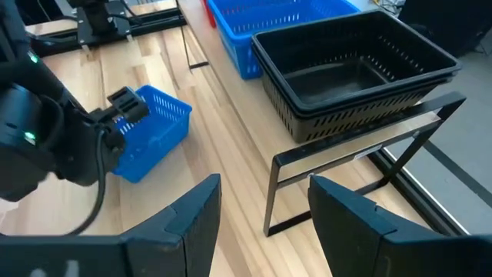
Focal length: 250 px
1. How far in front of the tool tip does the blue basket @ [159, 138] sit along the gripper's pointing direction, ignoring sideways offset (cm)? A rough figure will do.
25 centimetres
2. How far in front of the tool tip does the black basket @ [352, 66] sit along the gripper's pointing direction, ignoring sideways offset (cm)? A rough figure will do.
21 centimetres
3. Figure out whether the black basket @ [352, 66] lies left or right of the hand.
Right
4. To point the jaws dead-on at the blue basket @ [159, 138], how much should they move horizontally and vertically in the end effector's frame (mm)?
Left: 139 millimetres, down: 72 millimetres
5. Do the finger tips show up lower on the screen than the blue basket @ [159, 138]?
Yes
